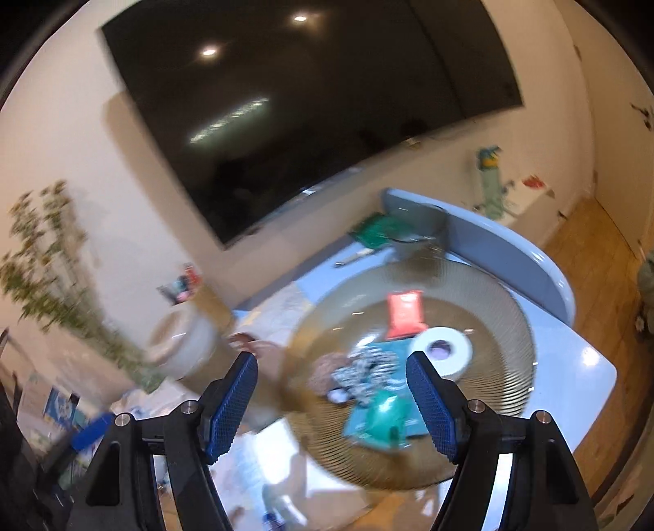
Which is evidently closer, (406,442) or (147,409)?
(406,442)

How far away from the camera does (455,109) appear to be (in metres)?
0.407

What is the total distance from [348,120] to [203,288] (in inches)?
16.01

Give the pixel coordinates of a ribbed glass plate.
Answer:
(490,310)

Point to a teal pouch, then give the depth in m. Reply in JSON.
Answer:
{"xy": [386, 412], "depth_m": 0.217}

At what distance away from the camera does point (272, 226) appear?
507mm

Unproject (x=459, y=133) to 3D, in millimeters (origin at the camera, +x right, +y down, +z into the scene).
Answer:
(372, -447, 551)

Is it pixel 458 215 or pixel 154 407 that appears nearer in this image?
pixel 458 215

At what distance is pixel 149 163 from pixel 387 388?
0.534m

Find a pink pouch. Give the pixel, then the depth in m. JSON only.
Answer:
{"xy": [404, 314], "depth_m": 0.314}

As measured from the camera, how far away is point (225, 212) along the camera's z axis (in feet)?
1.185

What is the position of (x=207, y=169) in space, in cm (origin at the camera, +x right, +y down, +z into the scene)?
(-18.6, -18.2, 31.9)

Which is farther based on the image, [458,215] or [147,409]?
[147,409]

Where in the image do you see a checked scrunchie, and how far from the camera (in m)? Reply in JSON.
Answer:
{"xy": [363, 371], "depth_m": 0.267}

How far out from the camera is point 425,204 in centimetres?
39.5

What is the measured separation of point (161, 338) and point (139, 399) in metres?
0.492

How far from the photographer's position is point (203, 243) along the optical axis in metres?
0.462

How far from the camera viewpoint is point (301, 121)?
1.098 feet

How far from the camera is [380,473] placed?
0.604 ft

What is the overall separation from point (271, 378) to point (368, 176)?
47.0cm

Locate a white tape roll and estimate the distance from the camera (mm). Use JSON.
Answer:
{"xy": [441, 351], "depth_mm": 257}

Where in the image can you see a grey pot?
[417, 237]

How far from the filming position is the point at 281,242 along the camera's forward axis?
53.4 cm
